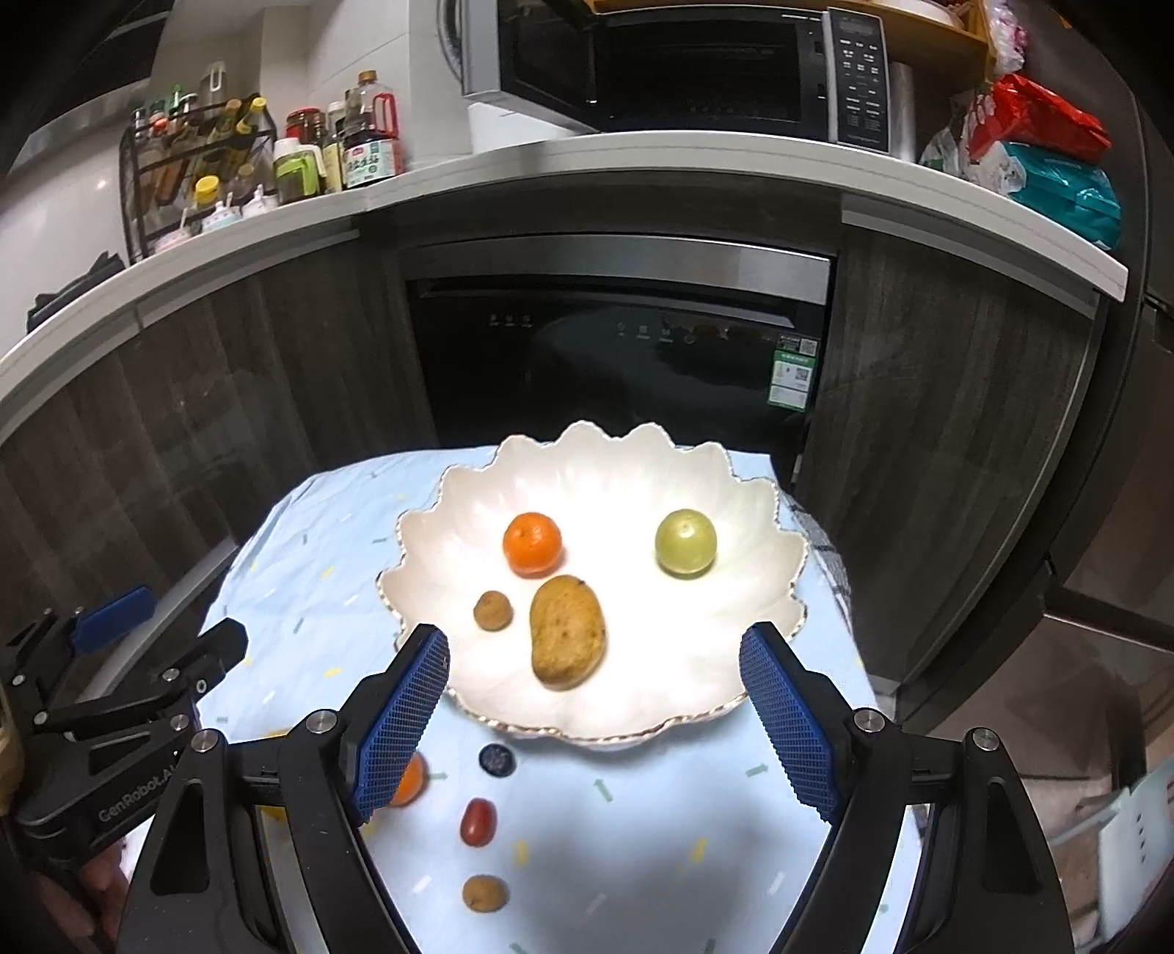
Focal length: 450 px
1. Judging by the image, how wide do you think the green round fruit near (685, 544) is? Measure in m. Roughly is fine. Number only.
0.05
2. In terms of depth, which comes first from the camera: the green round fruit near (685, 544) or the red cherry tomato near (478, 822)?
red cherry tomato
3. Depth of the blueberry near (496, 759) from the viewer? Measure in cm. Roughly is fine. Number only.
23
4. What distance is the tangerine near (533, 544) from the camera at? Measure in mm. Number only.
331
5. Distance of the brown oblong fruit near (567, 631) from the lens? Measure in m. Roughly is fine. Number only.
0.27
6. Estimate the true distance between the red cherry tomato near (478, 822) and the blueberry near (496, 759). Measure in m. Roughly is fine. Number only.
0.04
